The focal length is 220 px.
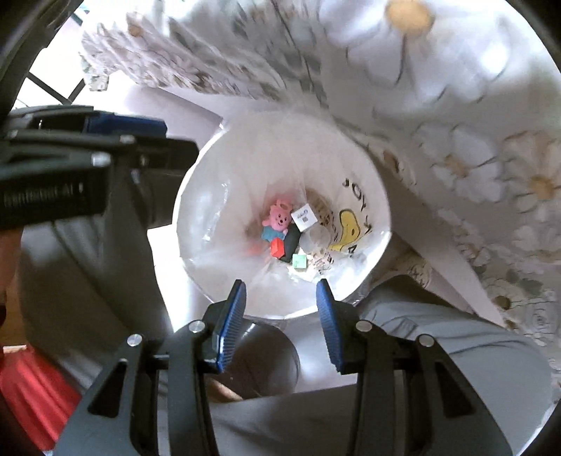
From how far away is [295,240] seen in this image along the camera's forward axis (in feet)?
1.522

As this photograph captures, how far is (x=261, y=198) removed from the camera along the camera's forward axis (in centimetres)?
41.6

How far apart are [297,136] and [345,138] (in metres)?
0.071

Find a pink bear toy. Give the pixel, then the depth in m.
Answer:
(278, 219), 0.472 m

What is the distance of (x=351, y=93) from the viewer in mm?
102

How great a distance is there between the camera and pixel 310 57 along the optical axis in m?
0.093

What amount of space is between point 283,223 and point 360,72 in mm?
397

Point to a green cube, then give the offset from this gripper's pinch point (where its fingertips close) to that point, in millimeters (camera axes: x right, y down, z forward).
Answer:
[299,261], offset (34, 23, 320)

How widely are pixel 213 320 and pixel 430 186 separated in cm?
17.0

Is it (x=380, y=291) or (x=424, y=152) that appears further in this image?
(x=380, y=291)

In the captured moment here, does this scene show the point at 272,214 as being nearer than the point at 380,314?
No

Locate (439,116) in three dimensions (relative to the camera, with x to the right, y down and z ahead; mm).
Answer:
(72, -54, 68)

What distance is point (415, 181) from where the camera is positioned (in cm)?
15.4

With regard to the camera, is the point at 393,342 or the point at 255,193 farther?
the point at 255,193

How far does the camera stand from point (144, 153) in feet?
0.249

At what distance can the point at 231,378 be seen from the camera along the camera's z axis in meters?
0.230

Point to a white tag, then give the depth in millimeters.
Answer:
(304,216), 439 millimeters

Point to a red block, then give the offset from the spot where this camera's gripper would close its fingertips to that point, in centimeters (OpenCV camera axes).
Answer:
(276, 248), offset (-1.4, -0.5, 32.5)

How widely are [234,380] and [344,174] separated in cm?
31.2

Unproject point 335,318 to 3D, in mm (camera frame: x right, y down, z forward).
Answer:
(22, 35, 82)

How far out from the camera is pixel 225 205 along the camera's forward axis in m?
0.303
